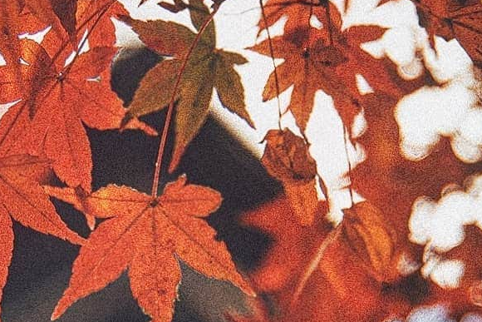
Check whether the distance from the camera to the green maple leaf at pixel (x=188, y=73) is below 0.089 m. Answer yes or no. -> No
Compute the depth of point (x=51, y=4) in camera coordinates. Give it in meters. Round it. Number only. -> 0.19
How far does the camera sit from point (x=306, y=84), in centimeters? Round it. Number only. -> 23
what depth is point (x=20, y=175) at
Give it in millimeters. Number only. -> 207
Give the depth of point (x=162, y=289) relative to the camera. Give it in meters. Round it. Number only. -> 0.22
